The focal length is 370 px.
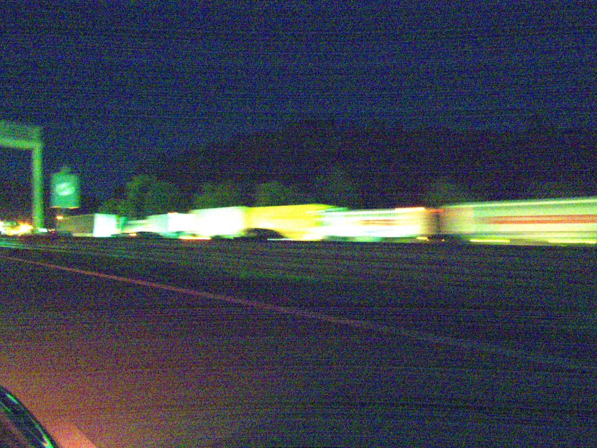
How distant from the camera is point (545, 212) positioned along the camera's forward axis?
15061 millimetres

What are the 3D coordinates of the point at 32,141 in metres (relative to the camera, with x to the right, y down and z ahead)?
(-18.85, -5.68, 27.03)

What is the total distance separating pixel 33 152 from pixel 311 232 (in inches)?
800

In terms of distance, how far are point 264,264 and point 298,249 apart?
126cm

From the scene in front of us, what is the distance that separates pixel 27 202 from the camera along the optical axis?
26.2 meters

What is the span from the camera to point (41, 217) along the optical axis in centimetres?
2657

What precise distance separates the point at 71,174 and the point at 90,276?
13.8 meters

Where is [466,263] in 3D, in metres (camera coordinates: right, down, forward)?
(2.79, 0.63, 6.07)

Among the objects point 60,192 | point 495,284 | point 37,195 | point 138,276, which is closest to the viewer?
point 495,284

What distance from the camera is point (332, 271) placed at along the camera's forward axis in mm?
7213

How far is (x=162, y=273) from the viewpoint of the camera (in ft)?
41.7

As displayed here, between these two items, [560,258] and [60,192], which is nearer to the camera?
[560,258]

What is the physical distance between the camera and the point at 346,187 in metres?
44.0

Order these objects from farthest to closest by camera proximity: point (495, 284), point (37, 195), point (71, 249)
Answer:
point (37, 195)
point (71, 249)
point (495, 284)

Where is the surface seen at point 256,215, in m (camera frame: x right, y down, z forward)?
(-3.61, -0.73, 32.19)

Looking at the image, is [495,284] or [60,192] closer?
[495,284]

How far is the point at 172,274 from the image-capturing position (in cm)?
1153

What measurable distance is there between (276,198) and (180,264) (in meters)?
33.7

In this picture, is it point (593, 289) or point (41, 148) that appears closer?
point (593, 289)

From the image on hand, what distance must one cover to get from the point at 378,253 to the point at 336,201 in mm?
36187

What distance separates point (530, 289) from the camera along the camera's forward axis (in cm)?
536

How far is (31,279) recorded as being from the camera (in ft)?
38.8

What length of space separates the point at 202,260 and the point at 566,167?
72721 mm
